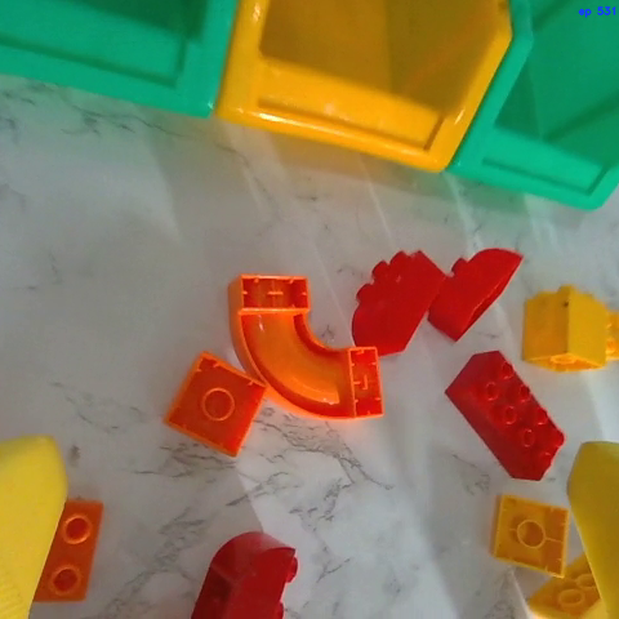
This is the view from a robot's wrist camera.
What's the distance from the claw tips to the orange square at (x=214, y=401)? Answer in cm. Around 11.3 centimetres
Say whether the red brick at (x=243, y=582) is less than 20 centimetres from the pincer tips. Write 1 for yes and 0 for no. 1
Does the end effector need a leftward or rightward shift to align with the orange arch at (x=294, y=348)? Left
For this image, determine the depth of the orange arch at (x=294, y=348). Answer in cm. Around 22.3 centimetres
